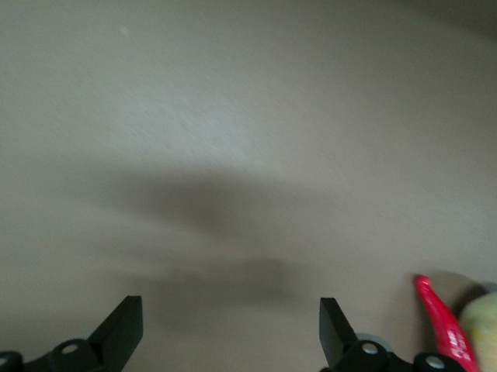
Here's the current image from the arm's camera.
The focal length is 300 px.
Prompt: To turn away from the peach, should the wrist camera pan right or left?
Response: Left

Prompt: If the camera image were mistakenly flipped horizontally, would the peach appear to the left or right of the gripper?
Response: Left

